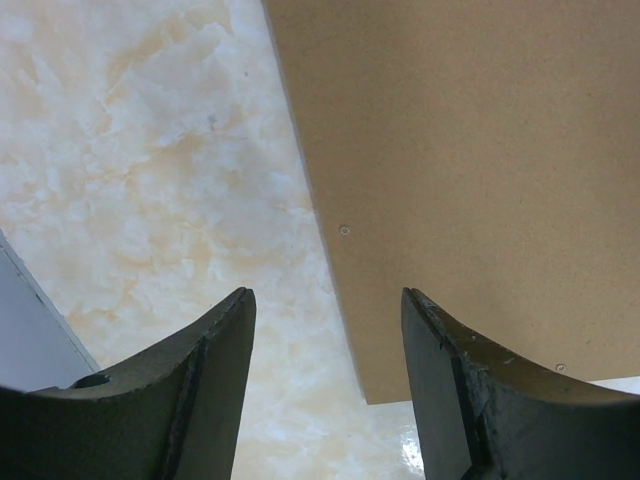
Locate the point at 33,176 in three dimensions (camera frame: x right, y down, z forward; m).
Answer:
(-0.168, -0.037, 0.254)

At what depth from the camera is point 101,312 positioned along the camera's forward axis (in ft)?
0.930

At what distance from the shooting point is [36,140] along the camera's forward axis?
0.246 meters

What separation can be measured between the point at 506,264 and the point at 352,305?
0.289ft

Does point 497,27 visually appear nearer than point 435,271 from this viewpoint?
Yes

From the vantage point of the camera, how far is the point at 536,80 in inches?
7.77

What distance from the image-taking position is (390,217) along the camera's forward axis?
0.231 metres

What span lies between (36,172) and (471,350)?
0.264 m

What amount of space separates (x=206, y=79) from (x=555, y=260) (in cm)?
20.5

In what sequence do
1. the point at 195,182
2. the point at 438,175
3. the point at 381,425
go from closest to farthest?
the point at 438,175, the point at 195,182, the point at 381,425

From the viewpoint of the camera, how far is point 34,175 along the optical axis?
25.4 centimetres

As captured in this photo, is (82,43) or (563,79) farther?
(82,43)

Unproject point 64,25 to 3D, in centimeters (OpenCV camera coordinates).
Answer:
(-13.1, -11.0, 22.0)

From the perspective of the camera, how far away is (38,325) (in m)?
0.296

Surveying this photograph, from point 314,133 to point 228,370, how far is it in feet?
0.473

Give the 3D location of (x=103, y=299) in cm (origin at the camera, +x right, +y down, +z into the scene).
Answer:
(-14.0, 3.8, 27.9)

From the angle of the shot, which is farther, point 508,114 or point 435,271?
point 435,271

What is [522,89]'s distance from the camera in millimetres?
200

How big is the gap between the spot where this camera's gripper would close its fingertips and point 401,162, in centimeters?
10.0

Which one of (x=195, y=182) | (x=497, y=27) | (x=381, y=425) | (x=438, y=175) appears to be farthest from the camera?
(x=381, y=425)

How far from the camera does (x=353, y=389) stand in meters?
0.277

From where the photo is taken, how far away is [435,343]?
0.099 meters

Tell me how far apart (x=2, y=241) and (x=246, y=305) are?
230mm

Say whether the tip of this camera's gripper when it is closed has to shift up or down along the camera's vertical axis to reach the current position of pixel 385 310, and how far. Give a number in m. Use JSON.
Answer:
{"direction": "down", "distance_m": 0.022}

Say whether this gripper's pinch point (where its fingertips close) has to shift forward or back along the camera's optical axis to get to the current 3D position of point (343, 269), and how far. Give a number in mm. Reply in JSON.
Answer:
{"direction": "forward", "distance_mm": 96}

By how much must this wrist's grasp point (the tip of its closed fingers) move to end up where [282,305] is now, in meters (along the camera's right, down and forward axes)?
(-0.025, 0.020, 0.112)

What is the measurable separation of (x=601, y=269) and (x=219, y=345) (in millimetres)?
213
